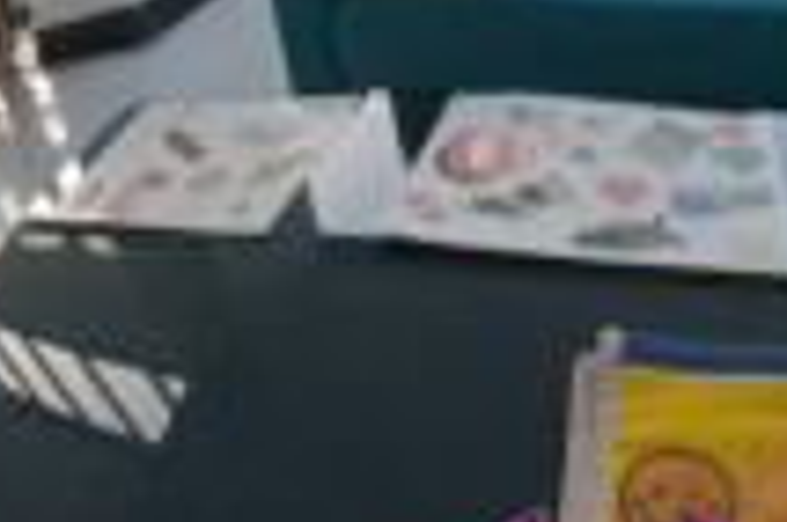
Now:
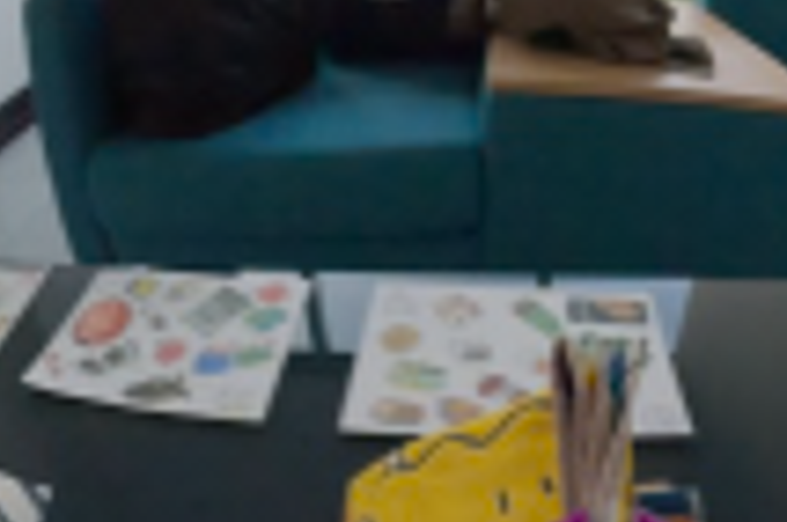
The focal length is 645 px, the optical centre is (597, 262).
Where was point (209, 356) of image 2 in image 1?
[688, 196]
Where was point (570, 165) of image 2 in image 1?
out of view
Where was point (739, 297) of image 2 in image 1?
out of view
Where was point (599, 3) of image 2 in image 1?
out of view
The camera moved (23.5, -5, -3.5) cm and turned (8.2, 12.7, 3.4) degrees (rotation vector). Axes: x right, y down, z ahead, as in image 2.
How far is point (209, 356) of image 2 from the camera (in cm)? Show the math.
Match in image 1: (688, 196)
Lens distortion: too large to triangulate
Depth by eye ≈ 37.9 cm
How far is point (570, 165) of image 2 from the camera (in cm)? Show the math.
Match in image 1: out of view, so can't triangulate
Depth by eye ≈ 79.7 cm
